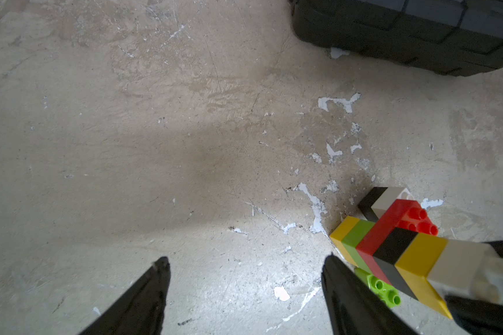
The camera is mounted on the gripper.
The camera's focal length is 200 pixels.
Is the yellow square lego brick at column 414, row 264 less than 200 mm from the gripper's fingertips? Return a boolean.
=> True
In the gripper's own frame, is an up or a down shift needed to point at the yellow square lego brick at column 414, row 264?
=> Down
